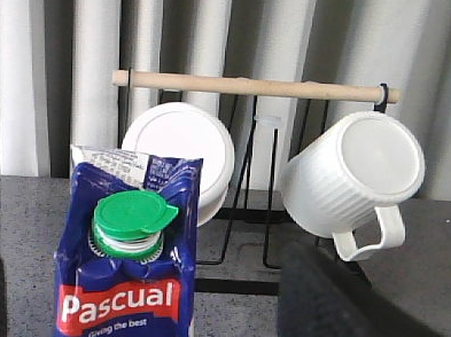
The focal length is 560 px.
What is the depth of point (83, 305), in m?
0.217
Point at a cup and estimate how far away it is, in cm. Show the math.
Position in the image: (354, 174)
Edge pixels: (308, 232), (418, 143)
Size in the image = sqrt((418 - 308)^2 + (232 - 143)^2) = 141 px
Actual size: about 11.6 cm
Distance = focal length * actual size / size in the image = 560 * 11.6 / 141 = 46.1 cm
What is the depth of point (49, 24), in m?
0.610
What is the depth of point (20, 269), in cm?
50.6
